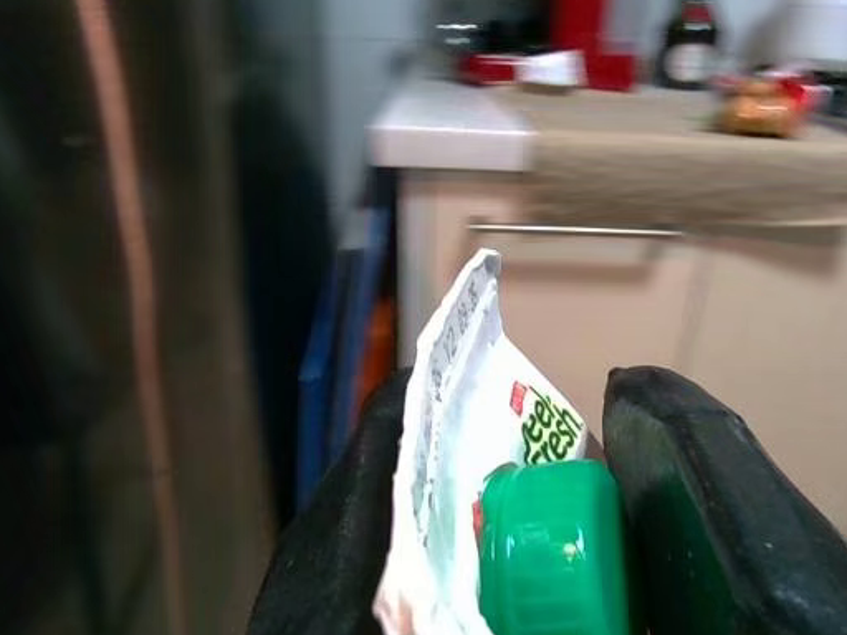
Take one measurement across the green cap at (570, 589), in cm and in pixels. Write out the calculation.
True size ≈ 1.6 cm
Edge pixels: (480, 589), (627, 589)
Apparent size = 627 - 480 = 147 px
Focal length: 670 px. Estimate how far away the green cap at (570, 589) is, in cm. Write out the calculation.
Distance from the camera = focal length × true size / apparent size = 670 × 1.6 / 147 = 7.3 cm
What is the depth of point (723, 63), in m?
1.08
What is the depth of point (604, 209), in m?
0.63
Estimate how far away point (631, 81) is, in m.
0.90
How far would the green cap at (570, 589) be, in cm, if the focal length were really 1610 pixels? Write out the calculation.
Distance from the camera = focal length × true size / apparent size = 1610 × 1.6 / 147 = 17.5 cm
